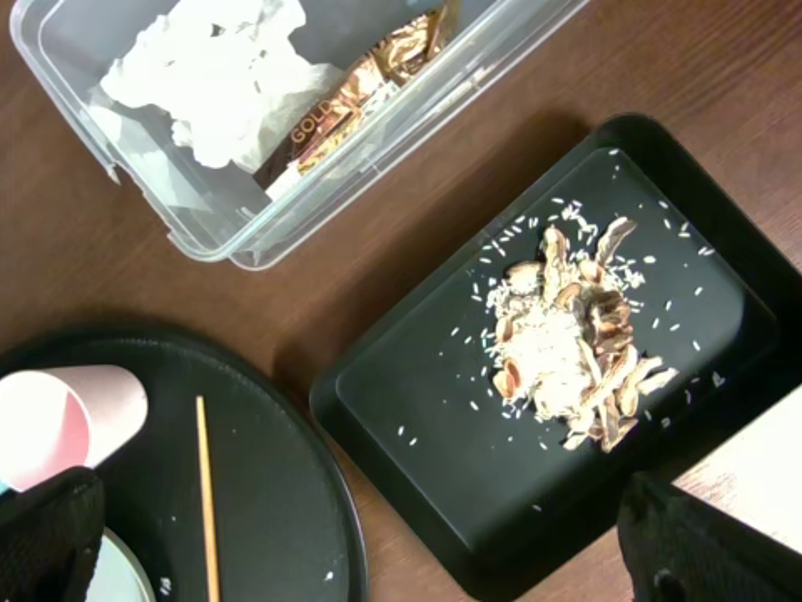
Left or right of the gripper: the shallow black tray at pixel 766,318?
Right
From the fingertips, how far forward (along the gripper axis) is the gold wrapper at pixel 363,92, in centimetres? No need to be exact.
29 cm
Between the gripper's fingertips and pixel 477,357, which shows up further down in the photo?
The gripper's fingertips
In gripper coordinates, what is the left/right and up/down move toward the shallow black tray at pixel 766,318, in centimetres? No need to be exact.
Right 26 cm and down 8 cm
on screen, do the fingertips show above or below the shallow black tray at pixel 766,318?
Below
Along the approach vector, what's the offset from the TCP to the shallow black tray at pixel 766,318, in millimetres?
233 mm
